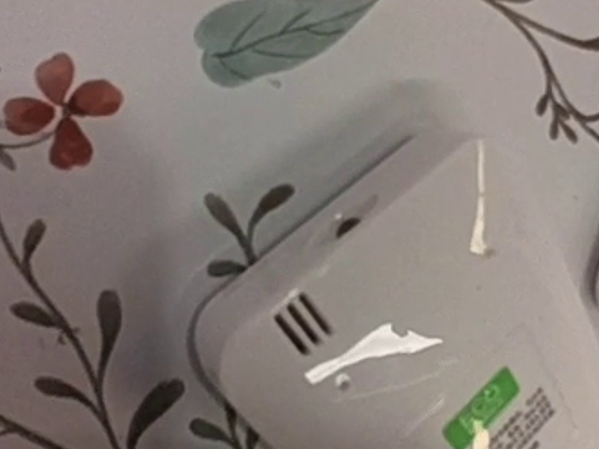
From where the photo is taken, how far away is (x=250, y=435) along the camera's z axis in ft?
0.315

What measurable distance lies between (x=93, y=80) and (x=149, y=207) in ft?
0.063

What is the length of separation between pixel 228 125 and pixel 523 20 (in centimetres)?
5.9

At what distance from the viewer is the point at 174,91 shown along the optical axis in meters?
0.084

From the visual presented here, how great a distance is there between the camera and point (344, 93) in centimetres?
9.4

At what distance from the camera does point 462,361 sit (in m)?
0.088

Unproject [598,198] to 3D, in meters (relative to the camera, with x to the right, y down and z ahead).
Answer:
(0.062, -0.005, 0.118)

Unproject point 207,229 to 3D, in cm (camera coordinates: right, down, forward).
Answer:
(-1.3, 0.1, 8.9)

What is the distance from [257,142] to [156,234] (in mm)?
20

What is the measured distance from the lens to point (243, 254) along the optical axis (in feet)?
0.300

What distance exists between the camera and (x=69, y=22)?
77 mm

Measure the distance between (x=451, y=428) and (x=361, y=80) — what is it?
0.182 ft

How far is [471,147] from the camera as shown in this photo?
8.4cm

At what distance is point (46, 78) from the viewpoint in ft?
0.253

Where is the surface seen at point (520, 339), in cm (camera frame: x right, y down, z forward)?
(3.4, 1.8, 9.2)

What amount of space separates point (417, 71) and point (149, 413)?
0.225 ft

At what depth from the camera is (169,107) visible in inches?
3.32
